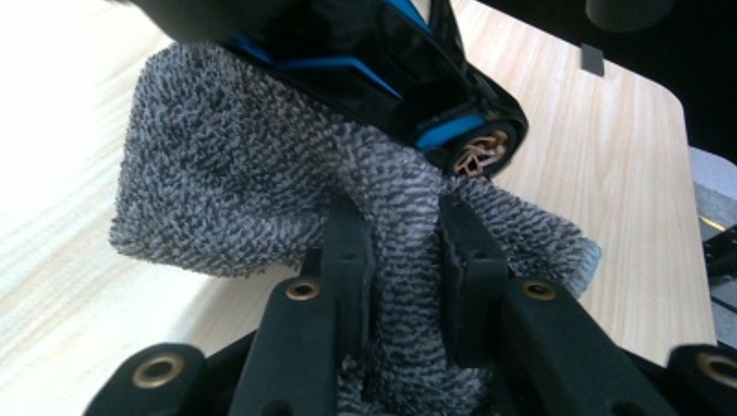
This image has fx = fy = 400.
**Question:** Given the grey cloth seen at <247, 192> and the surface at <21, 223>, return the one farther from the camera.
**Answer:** surface at <21, 223>

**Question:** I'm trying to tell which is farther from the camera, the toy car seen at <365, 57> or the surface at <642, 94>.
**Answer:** surface at <642, 94>

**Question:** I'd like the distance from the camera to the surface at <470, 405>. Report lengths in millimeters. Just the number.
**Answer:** 81

